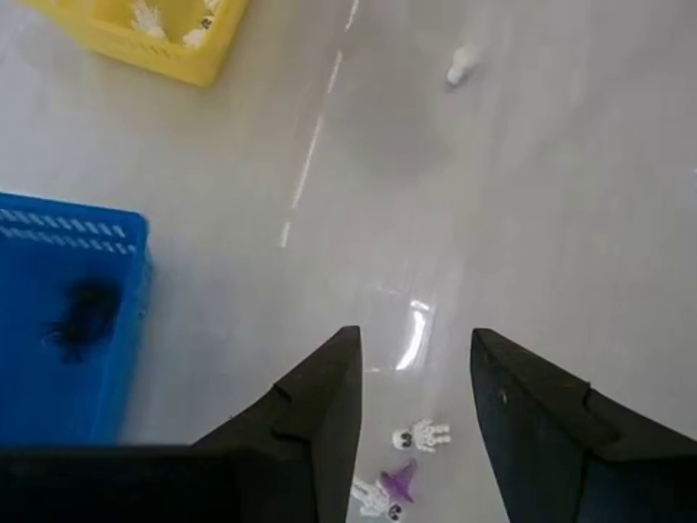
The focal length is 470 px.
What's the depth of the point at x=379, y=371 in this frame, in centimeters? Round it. 29 centimeters
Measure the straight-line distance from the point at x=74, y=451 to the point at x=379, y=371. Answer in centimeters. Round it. 26 centimeters
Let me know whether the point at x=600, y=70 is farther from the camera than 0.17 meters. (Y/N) Y
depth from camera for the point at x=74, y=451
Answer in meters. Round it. 0.04 meters
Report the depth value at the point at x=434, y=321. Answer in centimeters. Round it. 30 centimeters
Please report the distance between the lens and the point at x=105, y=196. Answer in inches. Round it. 12 inches
